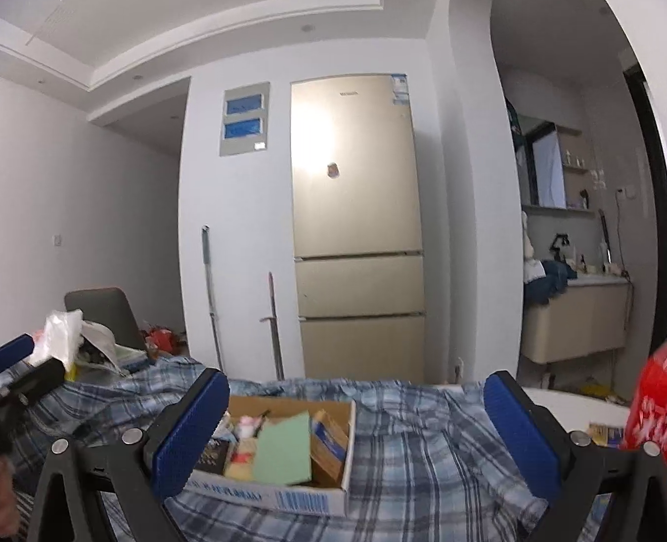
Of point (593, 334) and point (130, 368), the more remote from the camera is point (593, 334).
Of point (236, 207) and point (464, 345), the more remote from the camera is point (236, 207).
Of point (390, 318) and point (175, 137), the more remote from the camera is point (175, 137).
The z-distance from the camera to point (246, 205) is 1.77 metres.
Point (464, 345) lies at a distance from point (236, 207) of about 1.52 metres.
